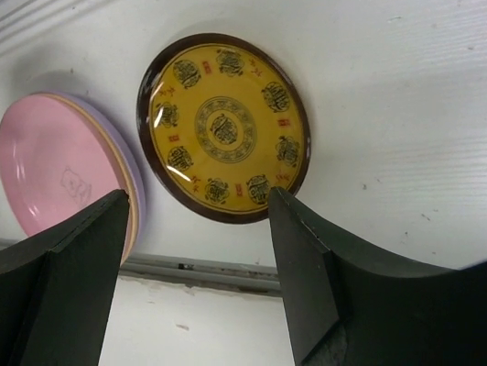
(1) The distance from the gripper fingertips to the small dark amber patterned plate at <223, 125> is what, in mm?
Solution: 140 mm
(2) does the pink plate at <59, 166> fall within 370 mm of gripper tips
True or false?
Solution: True
